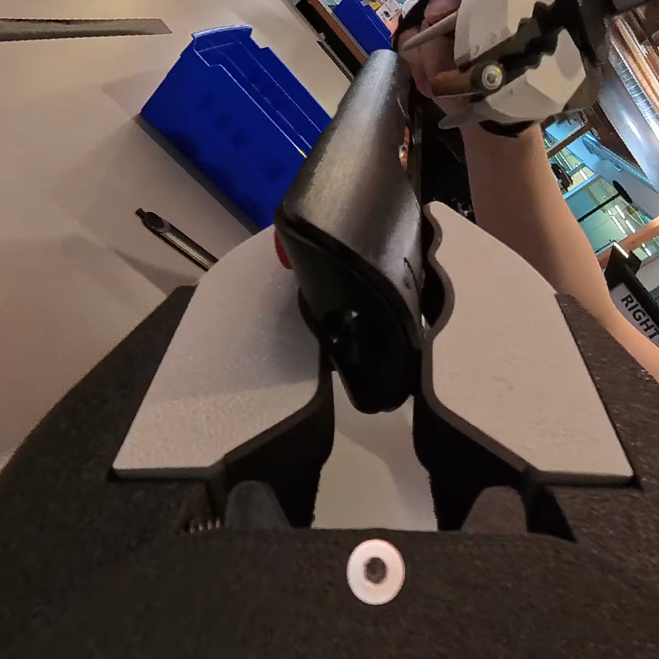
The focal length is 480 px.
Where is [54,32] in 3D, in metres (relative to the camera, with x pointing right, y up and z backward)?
(-0.261, 0.291, -0.440)

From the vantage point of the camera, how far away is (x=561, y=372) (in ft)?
0.251

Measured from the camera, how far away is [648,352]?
16.22 inches

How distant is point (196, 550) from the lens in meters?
0.058

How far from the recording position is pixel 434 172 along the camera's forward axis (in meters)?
2.204

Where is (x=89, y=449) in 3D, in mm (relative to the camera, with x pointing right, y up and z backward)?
(-31, -14, -73)

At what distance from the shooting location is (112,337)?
1.079ft

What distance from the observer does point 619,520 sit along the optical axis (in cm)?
6.0

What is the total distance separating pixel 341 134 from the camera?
9.8 centimetres

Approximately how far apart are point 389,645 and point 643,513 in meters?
0.035

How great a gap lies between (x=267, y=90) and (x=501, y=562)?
2.216 ft

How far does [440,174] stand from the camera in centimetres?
220.1

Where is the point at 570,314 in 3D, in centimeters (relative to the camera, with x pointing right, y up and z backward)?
(4.6, 0.4, -8.6)

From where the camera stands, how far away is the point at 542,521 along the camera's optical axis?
0.067 m
